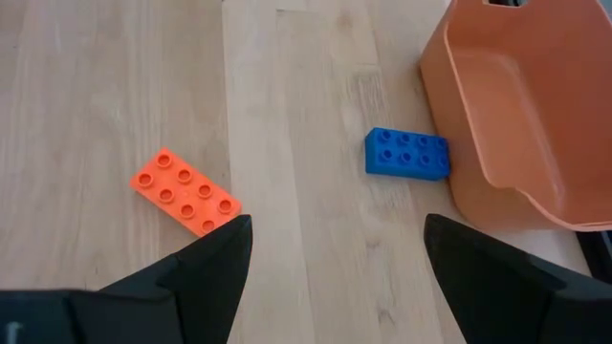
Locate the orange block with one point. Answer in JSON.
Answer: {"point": [186, 191]}
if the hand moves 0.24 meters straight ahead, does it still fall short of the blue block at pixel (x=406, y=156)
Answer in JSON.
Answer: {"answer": false}
